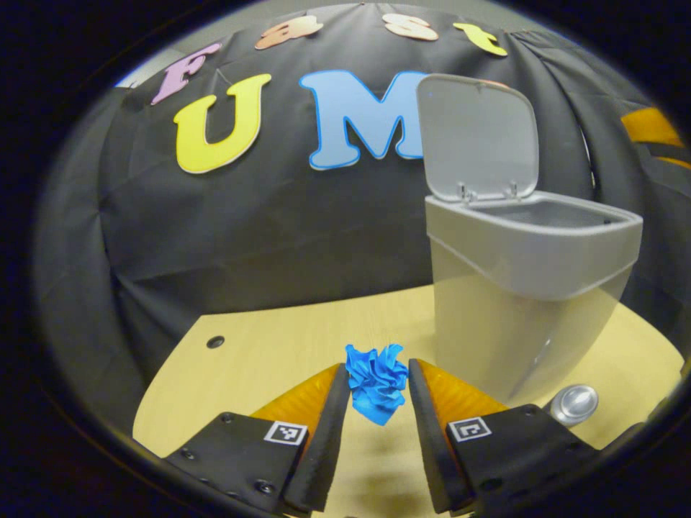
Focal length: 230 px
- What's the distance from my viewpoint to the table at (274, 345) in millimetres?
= 472
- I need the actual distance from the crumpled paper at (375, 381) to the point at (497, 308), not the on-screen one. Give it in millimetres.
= 115
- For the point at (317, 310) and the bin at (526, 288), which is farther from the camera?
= point at (317, 310)
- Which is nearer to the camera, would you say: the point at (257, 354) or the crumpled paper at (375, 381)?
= crumpled paper at (375, 381)
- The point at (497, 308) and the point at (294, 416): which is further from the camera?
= point at (497, 308)
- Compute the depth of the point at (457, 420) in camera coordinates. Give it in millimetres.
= 62
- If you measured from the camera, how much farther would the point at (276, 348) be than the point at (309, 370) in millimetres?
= 80
